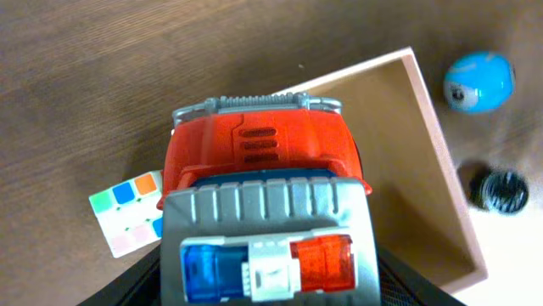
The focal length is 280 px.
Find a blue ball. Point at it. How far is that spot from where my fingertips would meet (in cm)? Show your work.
Where the fingertips would meet: at (269, 251), depth ≈ 9.5 cm
Blue ball: at (479, 76), depth ≈ 26.8 cm
Forward = object depth - fingertip depth = 26.8 - 9.5 = 17.3 cm
Right of the fingertips ≈ 20.5 cm
Down from the fingertips ≈ -10.9 cm
Straight-line distance = sqrt(forward^2 + right^2 + down^2) = sqrt(17.3^2 + 20.5^2 + (-10.9)^2) = 29.0 cm
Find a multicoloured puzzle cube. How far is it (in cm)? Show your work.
Position in the image: (129, 216)
Edge pixels: (123, 182), (148, 243)
Span in pixels = sqrt((148 - 123)^2 + (243 - 182)^2) = 66 px
Physical span ≈ 5.6 cm
Distance from the camera = focal length * physical span / span in pixels = 280 * 5.6 / 66 = 23.8 cm
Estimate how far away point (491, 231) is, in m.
0.321
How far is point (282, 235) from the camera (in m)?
0.060
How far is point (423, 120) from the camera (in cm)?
21.4
